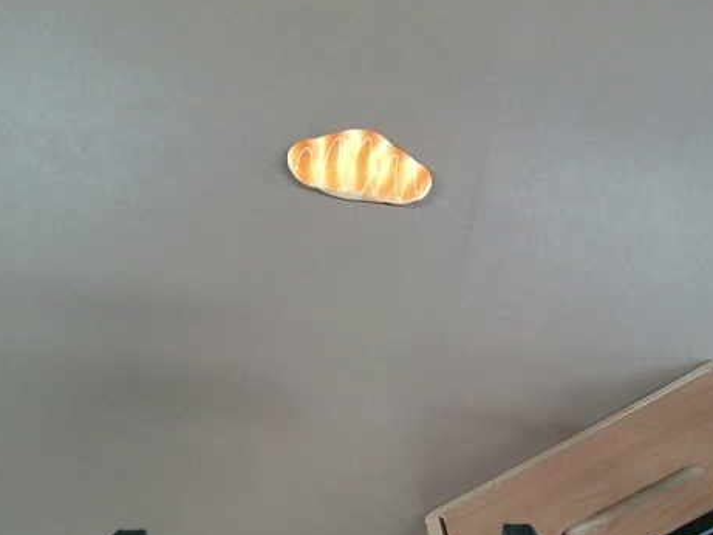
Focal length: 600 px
please estimate depth for the point at (115, 308)
Report lengths in centimetres. Round it. Number only. 59
please estimate depth for the point at (554, 82)
Report lengths in centimetres. Round it. Number only. 57
please estimate depth for the point at (423, 156)
Report lengths in centimetres. Round it. Number only. 58
